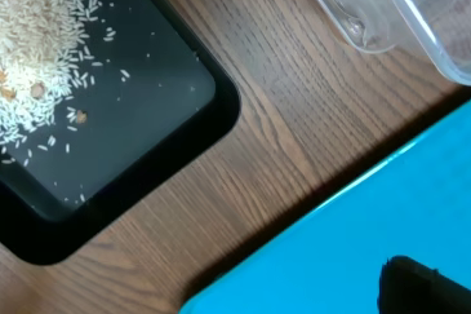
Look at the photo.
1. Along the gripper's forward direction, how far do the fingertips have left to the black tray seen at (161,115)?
19.7 cm
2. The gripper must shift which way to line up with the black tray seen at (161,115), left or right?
left
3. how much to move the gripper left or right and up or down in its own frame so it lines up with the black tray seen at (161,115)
1.5 cm left, then 5.2 cm down
